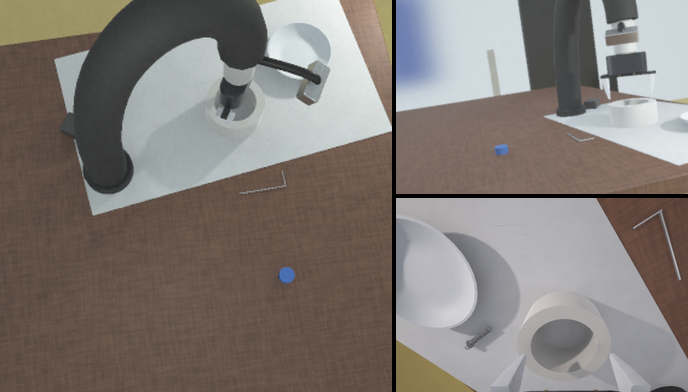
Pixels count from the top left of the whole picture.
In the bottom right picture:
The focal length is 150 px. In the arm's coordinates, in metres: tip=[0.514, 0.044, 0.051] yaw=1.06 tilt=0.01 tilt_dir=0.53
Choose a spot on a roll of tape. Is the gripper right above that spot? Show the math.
Roll of tape: pixel (566, 358)
Going straight down, the gripper lands at: (566, 326)
Error right in the image ≈ 0.000 m
Error up in the image ≈ -0.038 m
Image right, in the arm's axes = (cos(yaw), sin(yaw)) = (cos(1.06), sin(1.06)) = (0.489, 0.872)
Image up, in the arm's axes = (-sin(yaw), cos(yaw)) = (-0.872, 0.489)
Move = error right · image right + error up · image up = 0.000 · (0.489, 0.872) + (-0.038) · (-0.872, 0.489) = (0.033, -0.019) m
Target = tip + move = (0.514, 0.044) + (0.033, -0.019) = (0.547, 0.025) m
Length of the move = √(0.033² + (-0.019)²) = 0.038 m
Lined up (within 0.02 m)? 0.038 ≥ 0.02, so no
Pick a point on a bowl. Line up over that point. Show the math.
Bowl: pixel (419, 273)
Going straight down, the gripper lands at: (566, 326)
Error right in the image ≈ -0.173 m
Error up in the image ≈ 0.078 m
Image right, in the arm's axes = (cos(yaw), sin(yaw)) = (cos(1.06), sin(1.06)) = (0.489, 0.872)
Image up, in the arm's axes = (-sin(yaw), cos(yaw)) = (-0.872, 0.489)
Move = error right · image right + error up · image up = -0.173 · (0.489, 0.872) + 0.078 · (-0.872, 0.489) = (-0.153, -0.113) m
Target = tip + move = (0.514, 0.044) + (-0.153, -0.113) = (0.361, -0.069) m
Length of the move = √((-0.153)² + (-0.113)²) = 0.190 m
Lined up to begin with (within 0.02 m)? 0.190 ≥ 0.02, so no
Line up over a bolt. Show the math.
Bolt: pixel (477, 338)
Going straight down, the gripper lands at: (566, 326)
Error right in the image ≈ -0.125 m
Error up in the image ≈ -0.010 m
Image right, in the arm's axes = (cos(yaw), sin(yaw)) = (cos(1.06), sin(1.06)) = (0.489, 0.872)
Image up, in the arm's axes = (-sin(yaw), cos(yaw)) = (-0.872, 0.489)
Move = error right · image right + error up · image up = -0.125 · (0.489, 0.872) + (-0.010) · (-0.872, 0.489) = (-0.052, -0.114) m
Target = tip + move = (0.514, 0.044) + (-0.052, -0.114) = (0.462, -0.070) m
Length of the move = √((-0.052)² + (-0.114)²) = 0.125 m
Lined up to begin with (within 0.02 m)? 0.125 ≥ 0.02, so no
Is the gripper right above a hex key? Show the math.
Hex key: pixel (666, 236)
Going straight down, the gripper lands at: (566, 326)
Error right in the image ≈ 0.110 m
Error up in the image ≈ 0.114 m
Image right, in the arm's axes = (cos(yaw), sin(yaw)) = (cos(1.06), sin(1.06)) = (0.489, 0.872)
Image up, in the arm's axes = (-sin(yaw), cos(yaw)) = (-0.872, 0.489)
Move = error right · image right + error up · image up = 0.110 · (0.489, 0.872) + 0.114 · (-0.872, 0.489) = (-0.046, 0.152) m
Target = tip + move = (0.514, 0.044) + (-0.046, 0.152) = (0.468, 0.196) m
Length of the move = √((-0.046)² + 0.152²) = 0.159 m
Lined up (within 0.02 m)? 0.159 ≥ 0.02, so no
